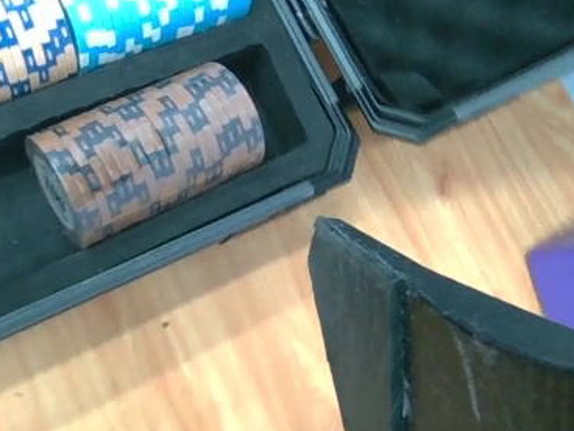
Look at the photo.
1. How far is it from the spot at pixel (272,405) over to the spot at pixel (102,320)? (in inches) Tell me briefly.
Straight line: 3 inches.
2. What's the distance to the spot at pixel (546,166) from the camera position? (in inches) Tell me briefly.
Depth: 14 inches.
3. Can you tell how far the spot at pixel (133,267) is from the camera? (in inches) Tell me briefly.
Roughly 8 inches.
